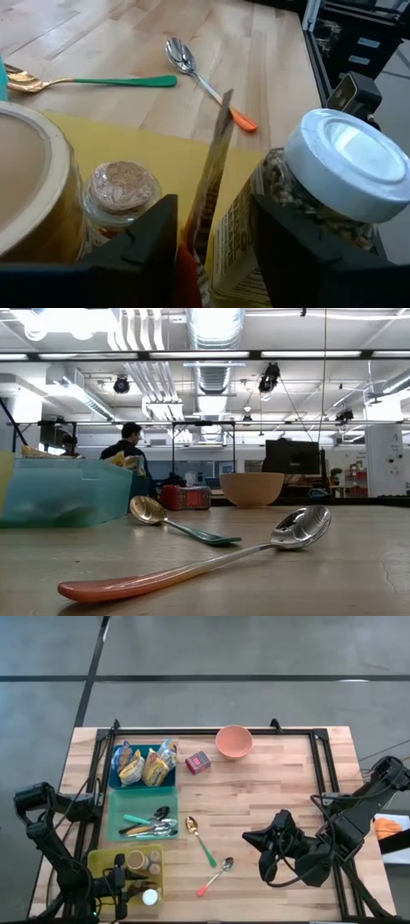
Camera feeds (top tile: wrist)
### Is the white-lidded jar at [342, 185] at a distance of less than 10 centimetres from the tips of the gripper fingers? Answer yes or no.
Yes

